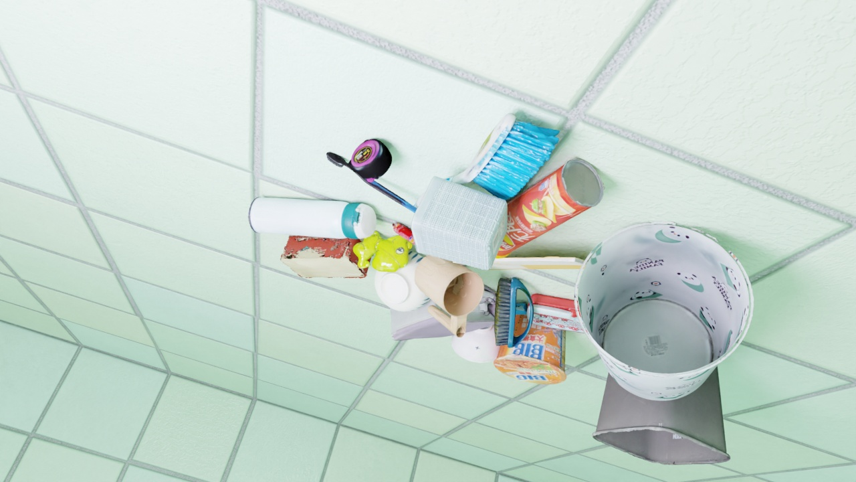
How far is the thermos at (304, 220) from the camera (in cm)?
107.5
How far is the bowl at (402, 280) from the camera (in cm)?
114.8
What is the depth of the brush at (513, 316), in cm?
116.4
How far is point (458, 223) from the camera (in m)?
0.812
